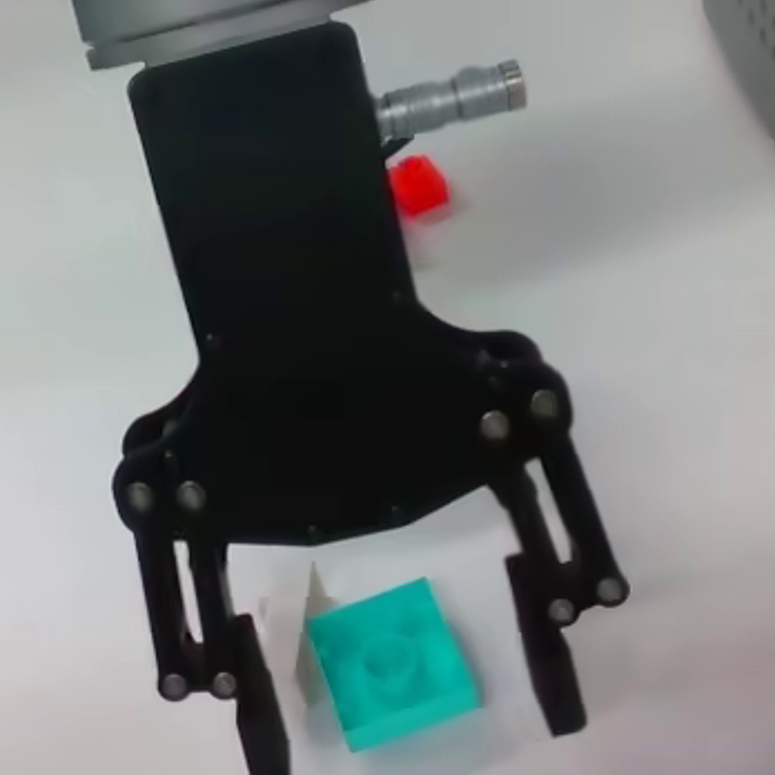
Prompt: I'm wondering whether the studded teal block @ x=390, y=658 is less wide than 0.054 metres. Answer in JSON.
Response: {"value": true}

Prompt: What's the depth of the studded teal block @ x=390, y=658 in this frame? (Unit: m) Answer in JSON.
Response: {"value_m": 0.314}

